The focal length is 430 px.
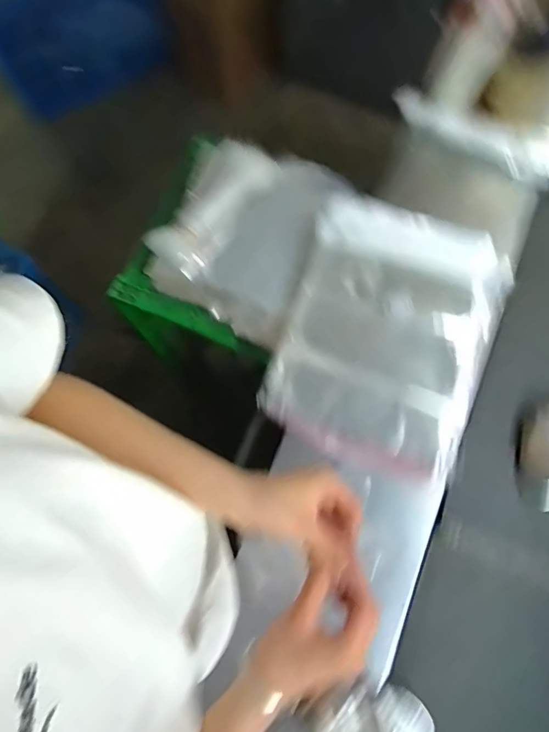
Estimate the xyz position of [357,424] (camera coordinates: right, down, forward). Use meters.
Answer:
(0.122, 0.087, 0.635)

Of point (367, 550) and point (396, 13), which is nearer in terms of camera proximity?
point (367, 550)

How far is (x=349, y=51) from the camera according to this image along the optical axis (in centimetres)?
197.1

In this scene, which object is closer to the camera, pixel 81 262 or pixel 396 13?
pixel 81 262

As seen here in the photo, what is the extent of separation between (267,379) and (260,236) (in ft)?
1.122

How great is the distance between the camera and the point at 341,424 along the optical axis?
635 millimetres

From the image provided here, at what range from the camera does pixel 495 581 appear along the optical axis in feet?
1.972

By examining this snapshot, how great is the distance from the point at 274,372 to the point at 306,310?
109 millimetres

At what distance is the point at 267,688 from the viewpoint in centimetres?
34.1

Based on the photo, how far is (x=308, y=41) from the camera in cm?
201.6

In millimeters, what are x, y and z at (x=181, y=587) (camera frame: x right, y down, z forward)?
(-80, 192, 373)

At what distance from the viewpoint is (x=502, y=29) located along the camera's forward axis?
0.632 metres

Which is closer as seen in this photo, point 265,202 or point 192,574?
point 192,574

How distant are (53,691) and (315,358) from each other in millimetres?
513

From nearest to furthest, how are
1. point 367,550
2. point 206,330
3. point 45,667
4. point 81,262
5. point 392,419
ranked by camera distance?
point 45,667 → point 367,550 → point 392,419 → point 206,330 → point 81,262

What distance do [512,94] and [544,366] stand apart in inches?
18.52

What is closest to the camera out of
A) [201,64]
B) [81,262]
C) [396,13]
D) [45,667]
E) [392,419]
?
[45,667]

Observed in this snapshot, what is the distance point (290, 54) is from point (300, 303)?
194.4 centimetres

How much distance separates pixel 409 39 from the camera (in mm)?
1846

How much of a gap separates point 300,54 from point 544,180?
182.3cm

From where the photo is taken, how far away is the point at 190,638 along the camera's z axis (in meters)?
0.403

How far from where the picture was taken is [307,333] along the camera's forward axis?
0.667 m

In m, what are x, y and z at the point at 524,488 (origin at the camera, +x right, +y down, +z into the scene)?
(0.375, 0.184, 0.649)
